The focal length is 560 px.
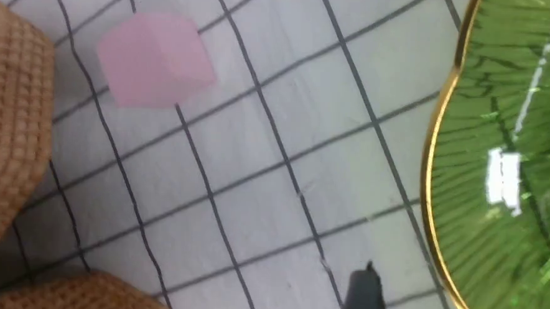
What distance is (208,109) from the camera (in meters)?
0.297

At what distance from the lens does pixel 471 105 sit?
0.201m

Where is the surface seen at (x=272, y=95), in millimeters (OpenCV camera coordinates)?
(-1, -29, 278)

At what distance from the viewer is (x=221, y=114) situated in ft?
0.962

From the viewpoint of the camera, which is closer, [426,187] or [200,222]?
[426,187]

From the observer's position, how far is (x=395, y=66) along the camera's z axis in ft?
0.802

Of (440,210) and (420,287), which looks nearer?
(440,210)

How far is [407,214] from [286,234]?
6.3cm

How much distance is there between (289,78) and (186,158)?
0.075m

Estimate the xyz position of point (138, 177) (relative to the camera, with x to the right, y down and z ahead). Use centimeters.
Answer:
(-7.6, 1.3, 32.3)

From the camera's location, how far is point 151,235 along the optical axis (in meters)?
0.321

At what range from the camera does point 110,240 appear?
0.337 m

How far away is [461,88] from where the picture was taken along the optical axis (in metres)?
0.194

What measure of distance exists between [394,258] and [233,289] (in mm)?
92

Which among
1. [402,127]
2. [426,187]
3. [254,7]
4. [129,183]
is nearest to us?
[426,187]

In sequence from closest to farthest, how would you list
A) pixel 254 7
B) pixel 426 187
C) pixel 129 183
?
pixel 426 187, pixel 254 7, pixel 129 183

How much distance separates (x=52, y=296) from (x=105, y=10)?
6.19 inches

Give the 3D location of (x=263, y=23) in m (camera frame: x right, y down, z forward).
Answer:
(-0.005, -0.064, 0.278)

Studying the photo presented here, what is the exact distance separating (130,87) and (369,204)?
0.126 m

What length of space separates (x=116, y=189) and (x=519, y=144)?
0.221 meters

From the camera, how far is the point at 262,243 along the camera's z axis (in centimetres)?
28.4

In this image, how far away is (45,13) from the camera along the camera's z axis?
13.89 inches

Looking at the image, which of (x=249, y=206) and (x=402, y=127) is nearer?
(x=402, y=127)
